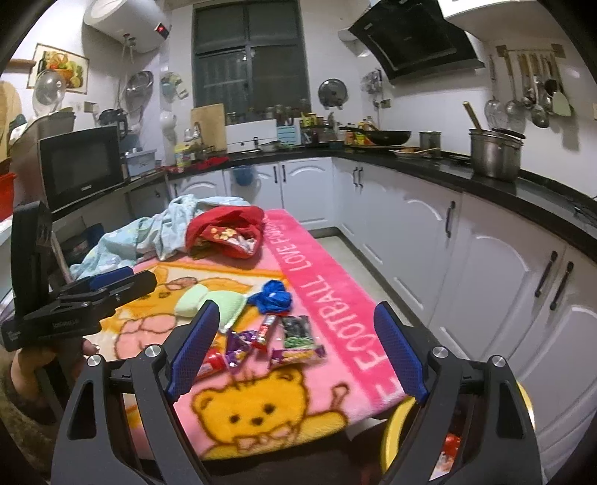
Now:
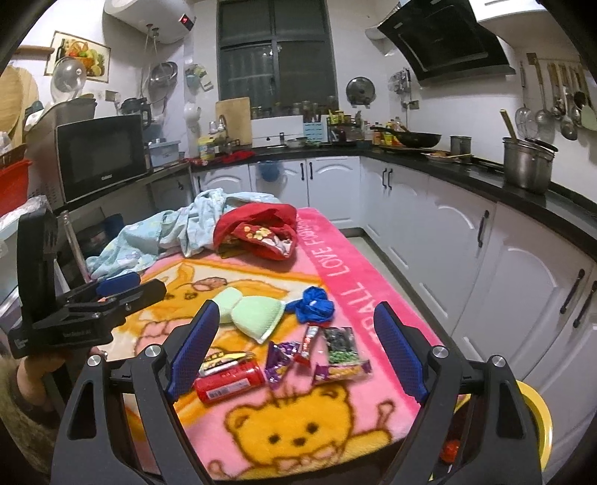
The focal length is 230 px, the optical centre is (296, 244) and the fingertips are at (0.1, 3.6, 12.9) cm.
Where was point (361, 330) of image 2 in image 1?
[318, 318]
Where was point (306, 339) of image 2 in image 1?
[264, 327]
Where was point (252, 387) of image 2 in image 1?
[215, 371]
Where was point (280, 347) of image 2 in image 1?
[240, 335]
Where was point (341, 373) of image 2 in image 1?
[294, 356]
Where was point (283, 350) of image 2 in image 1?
[243, 337]
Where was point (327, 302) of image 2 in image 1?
[285, 294]
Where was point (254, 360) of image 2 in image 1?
[217, 348]
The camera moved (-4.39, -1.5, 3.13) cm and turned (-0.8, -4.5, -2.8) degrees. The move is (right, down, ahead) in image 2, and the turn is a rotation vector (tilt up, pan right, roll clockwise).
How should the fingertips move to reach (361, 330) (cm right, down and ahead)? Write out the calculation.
Match in image 1: (318, 318)
Lens distortion: too large to triangulate
Depth ≈ 34.0 cm
Right of the camera ≈ 10.4 cm
Down from the camera ≈ 13.7 cm
Offset = (right, down, depth) - fingertips = (10.4, 13.7, 34.0) - (0.1, 3.6, 12.9) = (10.3, 10.1, 21.1) cm
Between the fingers? no
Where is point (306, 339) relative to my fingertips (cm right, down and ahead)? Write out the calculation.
Match in image 1: (264, 327)
Lens distortion: too large to triangulate
Depth ≈ 30.3 cm
Right of the camera ≈ 1.4 cm
Down from the camera ≈ 13.3 cm
Offset = (right, down, depth) - fingertips = (1.4, 13.3, 30.3) - (0.1, 3.6, 12.9) = (1.3, 9.7, 17.4) cm
Between the fingers? no
